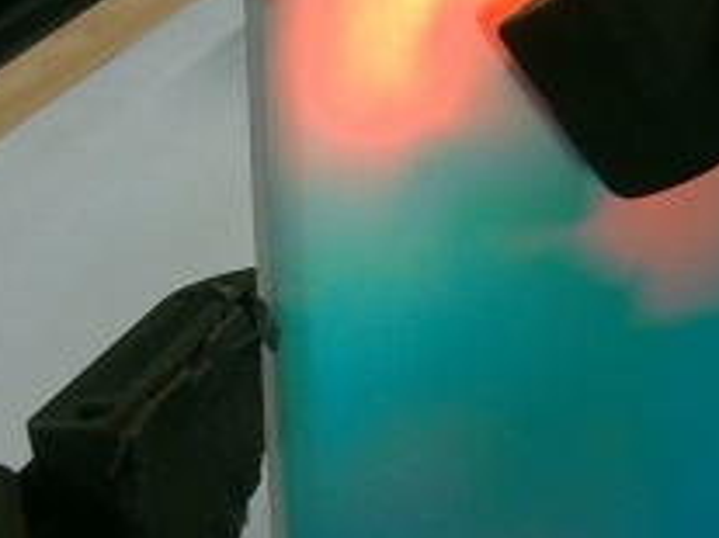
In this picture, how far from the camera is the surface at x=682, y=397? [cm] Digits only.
7.5
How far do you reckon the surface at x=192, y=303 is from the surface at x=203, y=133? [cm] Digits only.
28.6
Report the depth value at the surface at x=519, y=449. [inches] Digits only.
3.1
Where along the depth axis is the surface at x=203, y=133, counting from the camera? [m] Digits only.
0.364
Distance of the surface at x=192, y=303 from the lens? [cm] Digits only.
9.0
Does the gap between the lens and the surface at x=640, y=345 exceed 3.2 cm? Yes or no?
yes
